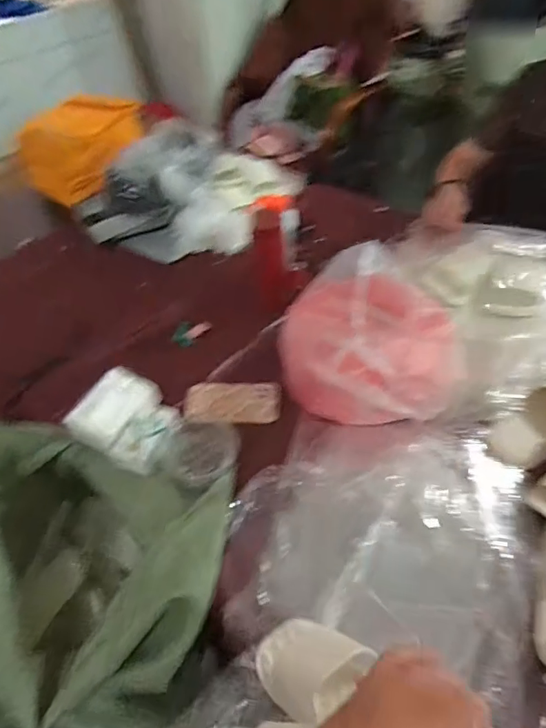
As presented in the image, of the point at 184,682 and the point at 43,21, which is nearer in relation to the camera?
the point at 184,682

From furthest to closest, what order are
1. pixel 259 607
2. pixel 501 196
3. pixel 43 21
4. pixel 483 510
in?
pixel 43 21
pixel 501 196
pixel 483 510
pixel 259 607

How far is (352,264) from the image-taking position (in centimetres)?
86.6

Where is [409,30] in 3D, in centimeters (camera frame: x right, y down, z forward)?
(61.7, -151.1, 220.6)

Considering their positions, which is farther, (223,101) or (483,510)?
(223,101)

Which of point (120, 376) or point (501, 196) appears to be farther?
point (501, 196)

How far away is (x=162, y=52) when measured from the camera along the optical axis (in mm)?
1878

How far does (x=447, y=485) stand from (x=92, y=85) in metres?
2.025

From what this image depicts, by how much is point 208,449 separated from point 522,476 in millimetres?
485

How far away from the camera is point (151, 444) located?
2.583 feet

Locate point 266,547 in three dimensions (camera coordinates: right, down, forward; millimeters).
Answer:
(-9, 265, 703)

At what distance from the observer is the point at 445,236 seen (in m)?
1.072

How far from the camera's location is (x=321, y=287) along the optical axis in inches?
33.97

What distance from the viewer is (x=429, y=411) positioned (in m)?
0.743

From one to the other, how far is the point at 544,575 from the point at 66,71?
221.6cm

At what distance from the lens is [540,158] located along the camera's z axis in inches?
41.93

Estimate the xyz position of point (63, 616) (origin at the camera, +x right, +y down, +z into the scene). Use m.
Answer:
(-0.367, 0.442, 0.852)

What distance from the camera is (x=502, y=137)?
110.9cm

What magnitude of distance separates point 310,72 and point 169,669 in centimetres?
181.4

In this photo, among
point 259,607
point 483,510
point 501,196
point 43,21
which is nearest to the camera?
point 259,607

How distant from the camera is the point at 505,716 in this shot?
56.6 centimetres

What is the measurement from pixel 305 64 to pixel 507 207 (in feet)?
3.285

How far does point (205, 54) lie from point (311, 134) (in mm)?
519
